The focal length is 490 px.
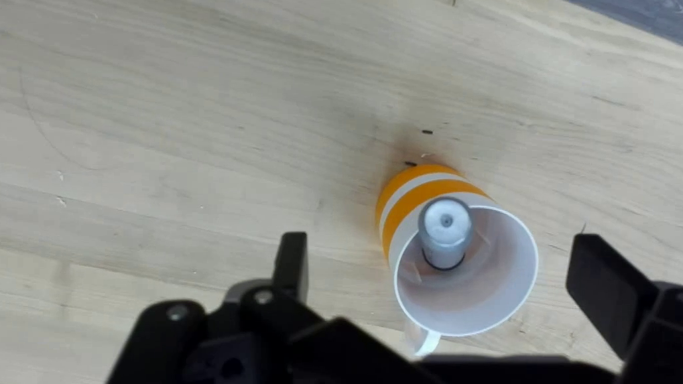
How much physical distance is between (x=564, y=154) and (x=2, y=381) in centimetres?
39.6

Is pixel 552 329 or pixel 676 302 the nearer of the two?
pixel 676 302

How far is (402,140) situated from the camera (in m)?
0.30

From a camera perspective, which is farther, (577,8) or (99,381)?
(99,381)

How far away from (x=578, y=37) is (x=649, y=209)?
5.17 inches

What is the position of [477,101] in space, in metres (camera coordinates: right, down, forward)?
(0.082, -0.055, 0.293)

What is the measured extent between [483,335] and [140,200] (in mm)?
250

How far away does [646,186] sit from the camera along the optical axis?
0.32 metres

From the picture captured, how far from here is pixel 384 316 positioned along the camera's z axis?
0.34m

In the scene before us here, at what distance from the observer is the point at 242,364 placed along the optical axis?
11.4 cm

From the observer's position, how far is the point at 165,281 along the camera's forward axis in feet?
1.02

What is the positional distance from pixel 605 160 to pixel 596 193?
23 mm

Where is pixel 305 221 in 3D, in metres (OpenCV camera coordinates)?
(-0.023, 0.019, 0.308)

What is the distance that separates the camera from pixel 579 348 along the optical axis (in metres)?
0.36

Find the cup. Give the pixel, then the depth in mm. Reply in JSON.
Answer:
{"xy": [479, 302], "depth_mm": 262}

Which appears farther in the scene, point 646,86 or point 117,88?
point 646,86

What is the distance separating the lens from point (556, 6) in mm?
279

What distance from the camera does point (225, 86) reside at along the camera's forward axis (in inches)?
10.89
